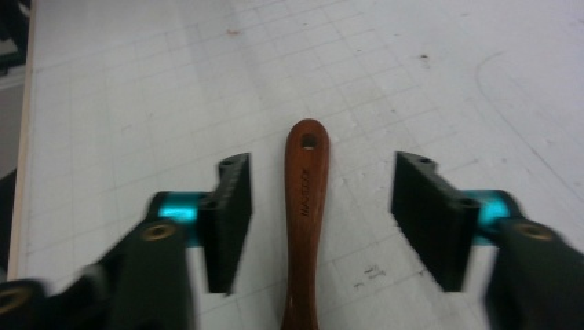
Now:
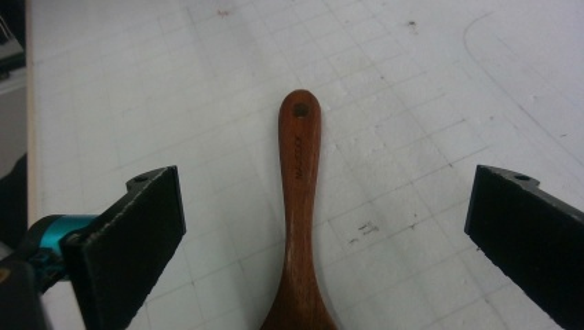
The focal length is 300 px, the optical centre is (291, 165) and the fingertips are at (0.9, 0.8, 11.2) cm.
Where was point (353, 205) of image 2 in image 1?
[359, 245]
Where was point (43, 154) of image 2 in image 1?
[34, 168]
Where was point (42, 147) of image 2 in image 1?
[33, 161]
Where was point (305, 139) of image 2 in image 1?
[312, 173]
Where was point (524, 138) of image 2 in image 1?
[537, 184]
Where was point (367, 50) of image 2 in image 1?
[378, 81]
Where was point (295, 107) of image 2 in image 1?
[303, 138]
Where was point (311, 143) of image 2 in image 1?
[319, 178]
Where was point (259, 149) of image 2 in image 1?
[263, 177]
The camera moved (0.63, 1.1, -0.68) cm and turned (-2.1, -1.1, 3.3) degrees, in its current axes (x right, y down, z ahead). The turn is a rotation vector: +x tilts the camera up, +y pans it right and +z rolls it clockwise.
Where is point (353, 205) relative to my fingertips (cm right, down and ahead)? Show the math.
Match in image 1: (359, 245)
Lens distortion: small
Corrected for the turn = (359, 245) rotated by (2.1, 1.1, -3.3) degrees = (369, 230)
Disparity in y = 230 - 205 = 25 px
Pixels from centre = 230 - 165 = 65 px
Depth = (focal length * move down - pixels from centre * move ahead) / disparity = (300 * 1.1 - 65 * (-0.68)) / 25 = (330 - (-44.2)) / 25 = 374.2 / 25 = 15.0 cm
Right of the camera = (x - centre x) * depth / focal length = (353 - 291) * 15.0 / 300 = 3.1 cm
Down from the camera = (y - centre y) * depth / focal length = (205 - 165) * 15.0 / 300 = 2.0 cm
From the fingertips = (right, down, depth) - fingertips = (3.1, 2.0, 15.0) - (0.9, 0.8, 11.2) = (2.2, 1.2, 3.8) cm
If I closed now, would that point be between the fingertips? no
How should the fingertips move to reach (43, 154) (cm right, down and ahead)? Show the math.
Match in image 1: (34, 168)
Lens distortion: small
Corrected for the turn = (34, 168) rotated by (2.1, 1.1, -3.3) degrees = (44, 171)
Disparity in y = 171 - 154 = 17 px
Pixels from centre = 171 - 165 = 6 px
Depth = (focal length * move down - pixels from centre * move ahead) / disparity = (300 * 1.1 - 6 * (-0.68)) / 17 = (330 - (-4.08)) / 17 = 334.08 / 17 = 19.7 cm
Right of the camera ≈ -16.5 cm
Down from the camera ≈ -0.7 cm
From the fingertips = (right, down, depth) - fingertips = (-16.5, -0.7, 19.7) - (0.9, 0.8, 11.2) = (-17.4, -1.5, 8.5) cm
If I closed now, would that point be between the fingertips? no
